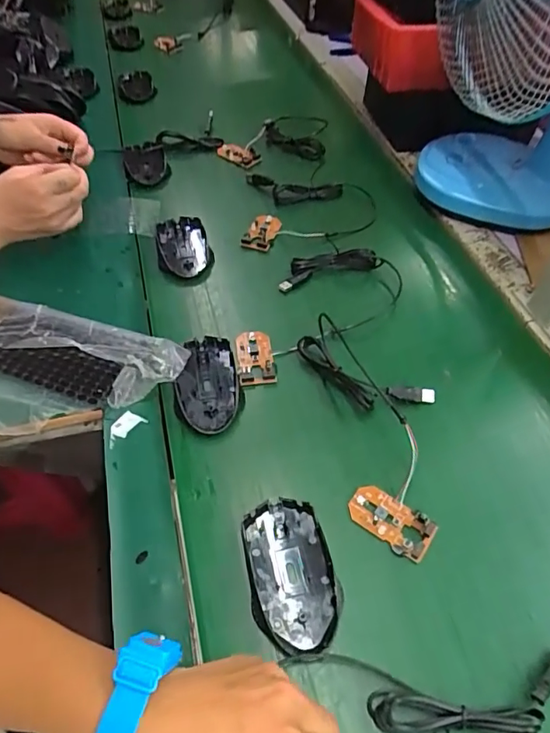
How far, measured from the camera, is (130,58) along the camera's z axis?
108.7 cm

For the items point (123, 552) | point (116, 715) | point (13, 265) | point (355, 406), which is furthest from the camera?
point (13, 265)

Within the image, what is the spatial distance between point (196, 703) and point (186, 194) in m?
0.62

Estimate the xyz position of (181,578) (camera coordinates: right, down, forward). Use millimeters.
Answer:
(-70, 159, 382)

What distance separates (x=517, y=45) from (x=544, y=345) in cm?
29.5

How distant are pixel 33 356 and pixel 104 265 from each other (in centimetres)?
14.5

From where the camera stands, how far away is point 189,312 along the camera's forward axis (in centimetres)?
58.1

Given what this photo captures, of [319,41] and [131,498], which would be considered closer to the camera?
[131,498]

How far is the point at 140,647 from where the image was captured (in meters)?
0.28

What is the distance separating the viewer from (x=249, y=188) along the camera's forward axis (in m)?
0.74

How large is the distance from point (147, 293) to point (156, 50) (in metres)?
0.77

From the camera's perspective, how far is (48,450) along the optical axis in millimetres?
535

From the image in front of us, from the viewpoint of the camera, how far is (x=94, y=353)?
50.3 cm

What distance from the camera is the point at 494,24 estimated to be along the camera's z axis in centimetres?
49.2

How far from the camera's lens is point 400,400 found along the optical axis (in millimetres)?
492

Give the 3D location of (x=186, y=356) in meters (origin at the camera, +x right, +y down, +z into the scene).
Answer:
(-0.088, -0.010, 0.506)

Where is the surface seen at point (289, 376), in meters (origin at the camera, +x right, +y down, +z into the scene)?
(0.015, 0.011, 0.517)

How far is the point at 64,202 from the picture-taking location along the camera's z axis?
0.57 meters

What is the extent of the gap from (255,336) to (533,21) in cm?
38.7

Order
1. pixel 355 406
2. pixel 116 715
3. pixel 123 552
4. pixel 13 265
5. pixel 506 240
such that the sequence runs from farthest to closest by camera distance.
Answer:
pixel 506 240
pixel 13 265
pixel 355 406
pixel 123 552
pixel 116 715

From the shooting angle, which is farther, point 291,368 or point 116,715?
point 291,368

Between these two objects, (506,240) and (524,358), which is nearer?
(524,358)

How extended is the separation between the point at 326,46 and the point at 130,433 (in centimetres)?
104.6
